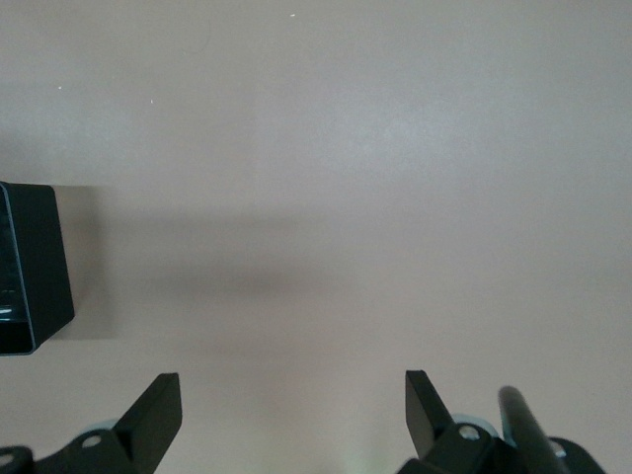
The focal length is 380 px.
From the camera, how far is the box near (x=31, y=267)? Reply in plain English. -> The image puts the box near (x=31, y=267) at a depth of 524 mm.
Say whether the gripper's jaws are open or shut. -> The gripper's jaws are open, with a wide gap between them.
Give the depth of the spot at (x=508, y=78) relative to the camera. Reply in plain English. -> Measured from the camera, the spot at (x=508, y=78) is 549 mm away.
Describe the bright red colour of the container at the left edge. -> The container at the left edge is black, not bright red.
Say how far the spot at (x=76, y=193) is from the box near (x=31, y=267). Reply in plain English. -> Measured in 3D, the distance from the spot at (x=76, y=193) to the box near (x=31, y=267) is 133 mm.
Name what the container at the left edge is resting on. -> a plain, pale surface
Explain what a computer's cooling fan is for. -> It moves air over or away from hot parts to keep them from overheating.
